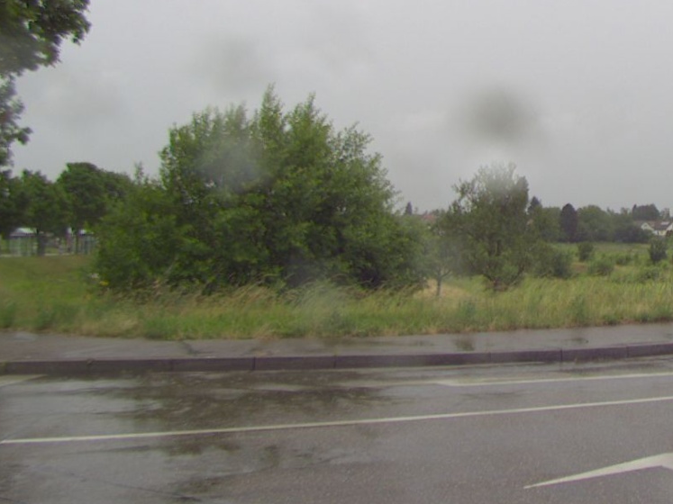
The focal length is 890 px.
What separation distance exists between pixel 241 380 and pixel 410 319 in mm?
4452

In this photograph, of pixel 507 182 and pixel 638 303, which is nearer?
pixel 638 303

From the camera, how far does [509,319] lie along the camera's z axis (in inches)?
552

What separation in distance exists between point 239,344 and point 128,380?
210 cm

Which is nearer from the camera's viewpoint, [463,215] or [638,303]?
[638,303]

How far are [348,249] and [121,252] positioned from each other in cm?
512

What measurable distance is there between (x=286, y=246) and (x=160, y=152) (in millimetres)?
4246

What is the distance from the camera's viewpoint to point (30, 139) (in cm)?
2318

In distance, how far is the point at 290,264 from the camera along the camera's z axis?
22.1 metres

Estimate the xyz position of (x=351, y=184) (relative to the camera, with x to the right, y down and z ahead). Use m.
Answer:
(0.44, -1.68, 23.71)

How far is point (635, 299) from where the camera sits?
16.0 metres

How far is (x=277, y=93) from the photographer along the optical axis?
80.1 feet

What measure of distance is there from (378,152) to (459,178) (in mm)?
23815

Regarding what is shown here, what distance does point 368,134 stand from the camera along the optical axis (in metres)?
24.6

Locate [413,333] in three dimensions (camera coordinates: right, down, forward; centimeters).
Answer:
(118, 119, 1380)

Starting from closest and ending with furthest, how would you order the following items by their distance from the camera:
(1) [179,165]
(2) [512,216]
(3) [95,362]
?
(3) [95,362] → (1) [179,165] → (2) [512,216]

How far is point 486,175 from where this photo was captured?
159ft

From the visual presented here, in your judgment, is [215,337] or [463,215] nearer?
[215,337]

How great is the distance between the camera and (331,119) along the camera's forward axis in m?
26.7

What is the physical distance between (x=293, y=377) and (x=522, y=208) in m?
40.4

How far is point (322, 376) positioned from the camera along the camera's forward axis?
10.8 meters

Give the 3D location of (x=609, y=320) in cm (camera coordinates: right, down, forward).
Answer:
(440, 111, 1409)

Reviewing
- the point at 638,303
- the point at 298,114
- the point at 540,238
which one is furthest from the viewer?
the point at 540,238
